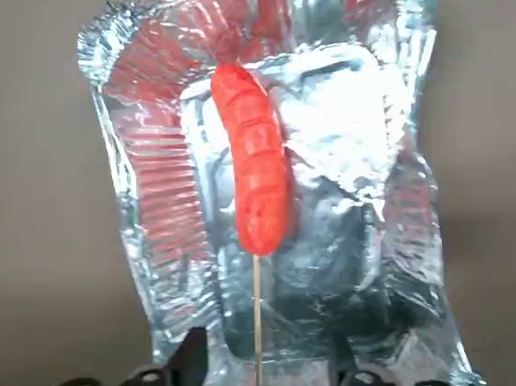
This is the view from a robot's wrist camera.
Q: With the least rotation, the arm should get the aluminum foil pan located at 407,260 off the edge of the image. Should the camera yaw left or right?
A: Left.
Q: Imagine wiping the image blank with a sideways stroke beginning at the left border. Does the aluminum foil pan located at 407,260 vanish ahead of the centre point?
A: No.
